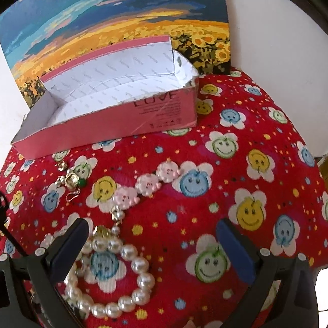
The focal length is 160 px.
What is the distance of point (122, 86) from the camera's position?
0.26m

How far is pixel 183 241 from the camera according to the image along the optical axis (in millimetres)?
108

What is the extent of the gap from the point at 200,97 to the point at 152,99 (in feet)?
0.34

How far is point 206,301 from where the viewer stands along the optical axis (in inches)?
3.00

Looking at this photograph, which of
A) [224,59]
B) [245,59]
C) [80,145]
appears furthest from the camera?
[245,59]

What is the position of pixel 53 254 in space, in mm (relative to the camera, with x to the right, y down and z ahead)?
(-56, 46, 54)

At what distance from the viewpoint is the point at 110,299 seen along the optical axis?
8.2 cm

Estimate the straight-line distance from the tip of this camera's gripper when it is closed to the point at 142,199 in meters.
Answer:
0.02

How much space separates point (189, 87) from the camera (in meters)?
0.14

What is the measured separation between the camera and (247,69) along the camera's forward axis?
285mm

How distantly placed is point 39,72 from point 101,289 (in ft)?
1.32

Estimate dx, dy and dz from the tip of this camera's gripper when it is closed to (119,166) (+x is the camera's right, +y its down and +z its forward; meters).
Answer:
(-0.037, -0.044, 0.030)

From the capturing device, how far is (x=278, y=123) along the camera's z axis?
16.8cm

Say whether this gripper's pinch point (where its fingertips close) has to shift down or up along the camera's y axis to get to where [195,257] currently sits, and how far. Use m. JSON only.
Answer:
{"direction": "down", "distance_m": 0.024}

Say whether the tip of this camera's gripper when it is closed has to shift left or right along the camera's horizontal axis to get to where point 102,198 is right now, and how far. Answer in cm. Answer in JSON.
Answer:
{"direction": "left", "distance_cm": 5.0}

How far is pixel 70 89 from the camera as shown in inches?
10.08

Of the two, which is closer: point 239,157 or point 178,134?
point 239,157

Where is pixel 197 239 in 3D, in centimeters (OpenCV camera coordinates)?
(2.7, 5.8, 10.7)

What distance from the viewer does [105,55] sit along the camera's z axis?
212 millimetres

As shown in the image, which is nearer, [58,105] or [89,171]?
[89,171]

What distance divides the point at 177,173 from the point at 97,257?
0.10m

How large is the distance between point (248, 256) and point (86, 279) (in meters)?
0.12

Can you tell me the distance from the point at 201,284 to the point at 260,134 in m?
0.17

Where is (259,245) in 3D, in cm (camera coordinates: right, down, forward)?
(7.9, 6.4, 9.5)

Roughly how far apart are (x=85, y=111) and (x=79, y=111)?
0.056 ft

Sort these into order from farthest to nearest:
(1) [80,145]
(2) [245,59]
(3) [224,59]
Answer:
1. (2) [245,59]
2. (3) [224,59]
3. (1) [80,145]
